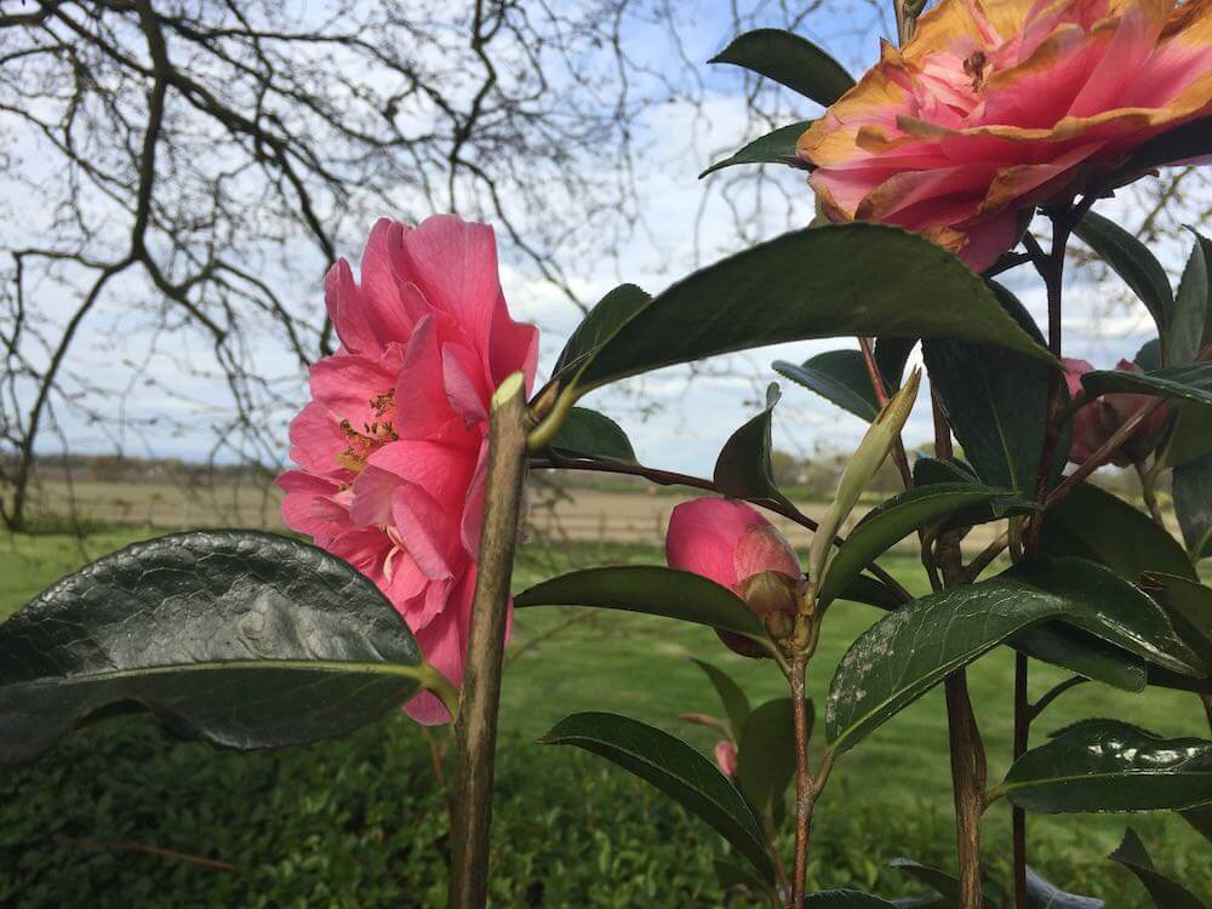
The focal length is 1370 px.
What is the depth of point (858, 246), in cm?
20.5
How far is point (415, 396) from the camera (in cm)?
24.1
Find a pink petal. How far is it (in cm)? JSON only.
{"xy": [456, 270], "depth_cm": 24.7}
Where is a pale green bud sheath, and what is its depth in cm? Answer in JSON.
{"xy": [859, 475], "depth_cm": 24.7}
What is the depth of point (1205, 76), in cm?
23.9
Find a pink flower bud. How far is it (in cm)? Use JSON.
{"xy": [736, 558], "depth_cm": 27.7}
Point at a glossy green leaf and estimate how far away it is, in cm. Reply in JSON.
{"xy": [793, 303], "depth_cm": 21.2}
